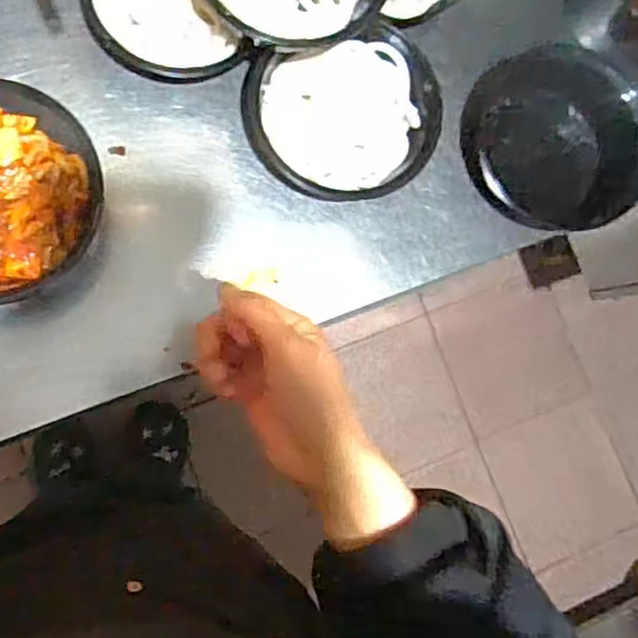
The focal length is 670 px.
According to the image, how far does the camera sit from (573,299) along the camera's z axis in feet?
6.225

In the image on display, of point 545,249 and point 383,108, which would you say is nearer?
point 383,108

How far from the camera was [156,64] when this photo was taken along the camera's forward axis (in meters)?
0.576

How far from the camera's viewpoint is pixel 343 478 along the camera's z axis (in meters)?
0.389

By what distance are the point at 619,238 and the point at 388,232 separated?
659 mm

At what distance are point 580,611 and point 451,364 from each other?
60.1 centimetres

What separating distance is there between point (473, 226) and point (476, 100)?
138 millimetres

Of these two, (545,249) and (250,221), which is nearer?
(250,221)

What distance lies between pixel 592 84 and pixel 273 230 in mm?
340

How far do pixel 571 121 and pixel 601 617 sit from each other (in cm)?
128.5

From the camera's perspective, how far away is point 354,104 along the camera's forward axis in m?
0.627

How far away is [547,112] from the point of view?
72.0 centimetres

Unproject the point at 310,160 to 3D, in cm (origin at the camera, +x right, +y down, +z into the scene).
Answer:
(-1.5, -15.0, 63.2)

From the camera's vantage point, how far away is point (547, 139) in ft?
2.380

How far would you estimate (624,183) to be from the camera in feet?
2.325

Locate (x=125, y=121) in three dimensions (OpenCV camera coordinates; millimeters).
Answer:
(-183, -184, 594)

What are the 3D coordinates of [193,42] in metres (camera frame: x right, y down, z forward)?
(-0.117, -0.250, 0.587)

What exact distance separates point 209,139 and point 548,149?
344mm

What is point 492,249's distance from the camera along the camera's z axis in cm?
69.1

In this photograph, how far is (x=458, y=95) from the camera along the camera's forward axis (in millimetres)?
705
